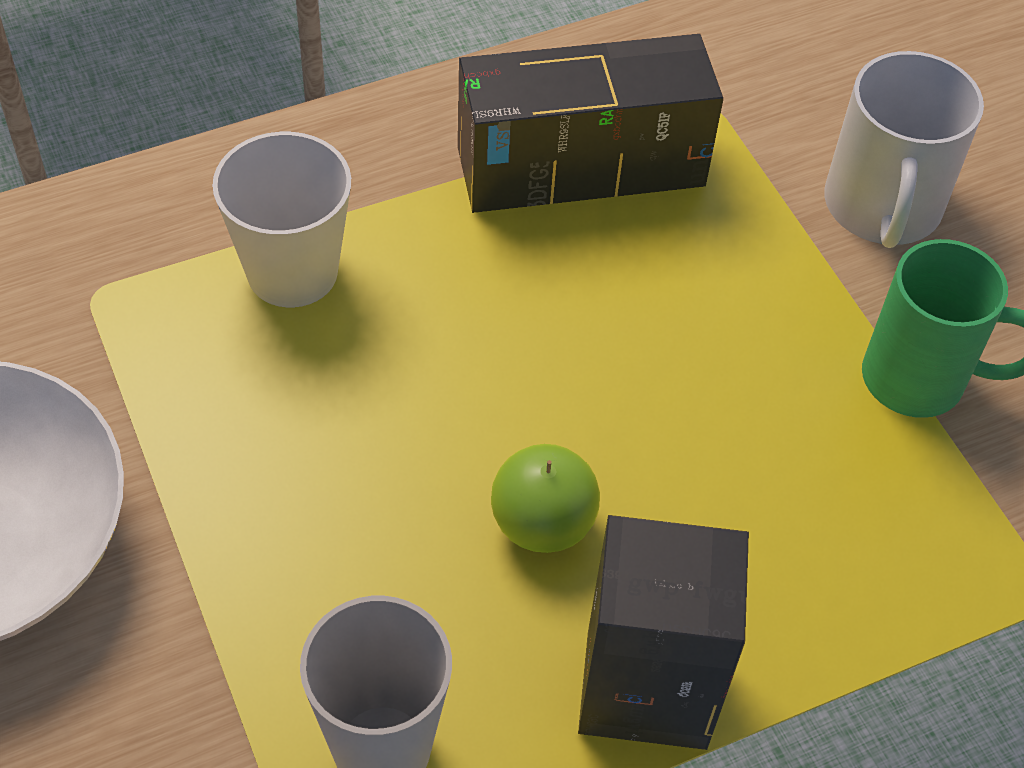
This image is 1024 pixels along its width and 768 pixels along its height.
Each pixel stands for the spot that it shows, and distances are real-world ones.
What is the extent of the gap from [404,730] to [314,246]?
346 mm

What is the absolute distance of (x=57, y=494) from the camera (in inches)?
38.14

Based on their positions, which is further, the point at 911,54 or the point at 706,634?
the point at 911,54

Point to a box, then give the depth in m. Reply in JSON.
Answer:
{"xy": [586, 121], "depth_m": 1.061}

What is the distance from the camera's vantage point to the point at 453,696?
908 millimetres

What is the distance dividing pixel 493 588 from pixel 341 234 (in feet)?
0.824

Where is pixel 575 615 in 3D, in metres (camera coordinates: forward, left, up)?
(0.940, -0.037, -0.135)

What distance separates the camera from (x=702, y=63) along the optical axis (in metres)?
1.084

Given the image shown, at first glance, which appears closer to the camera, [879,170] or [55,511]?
[55,511]

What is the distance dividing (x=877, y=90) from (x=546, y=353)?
0.297 meters

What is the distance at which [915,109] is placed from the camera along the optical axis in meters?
1.121

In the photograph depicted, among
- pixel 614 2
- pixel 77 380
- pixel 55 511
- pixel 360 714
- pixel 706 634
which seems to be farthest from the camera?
pixel 614 2

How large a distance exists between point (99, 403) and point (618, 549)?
1.251 feet

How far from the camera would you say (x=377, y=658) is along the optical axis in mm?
859

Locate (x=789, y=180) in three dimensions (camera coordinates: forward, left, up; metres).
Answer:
(1.149, -0.198, 0.145)

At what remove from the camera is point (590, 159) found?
1092 millimetres

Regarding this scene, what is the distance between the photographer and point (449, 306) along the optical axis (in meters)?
1.068

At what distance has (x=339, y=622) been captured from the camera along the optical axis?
82.1 cm
